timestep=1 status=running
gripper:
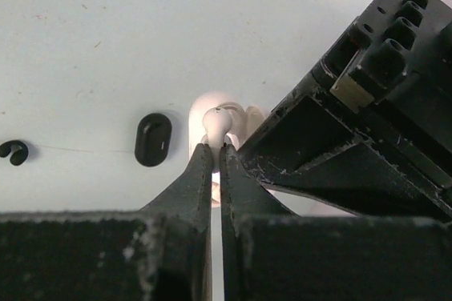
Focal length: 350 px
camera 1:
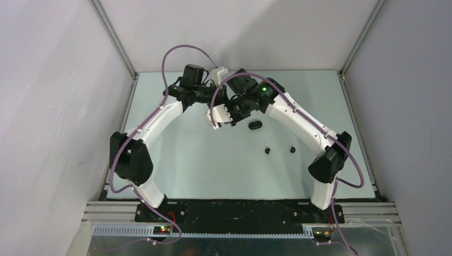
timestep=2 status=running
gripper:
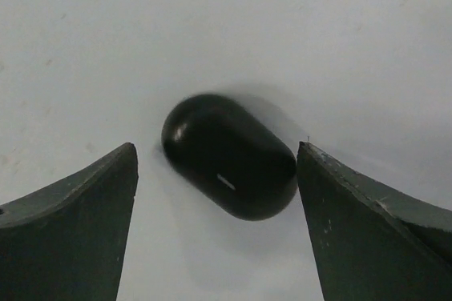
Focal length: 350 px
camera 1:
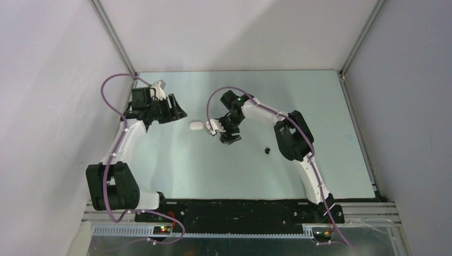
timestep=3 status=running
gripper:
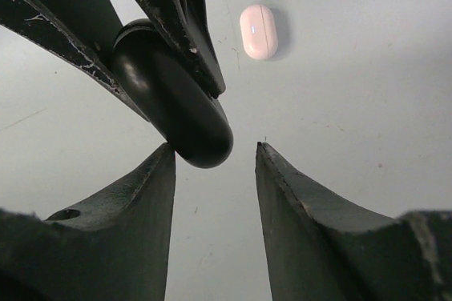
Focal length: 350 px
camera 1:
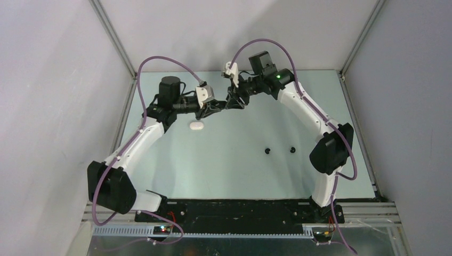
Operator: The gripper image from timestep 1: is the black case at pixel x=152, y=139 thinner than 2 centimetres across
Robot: nope
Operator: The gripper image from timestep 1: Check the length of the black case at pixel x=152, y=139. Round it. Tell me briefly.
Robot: around 6 centimetres
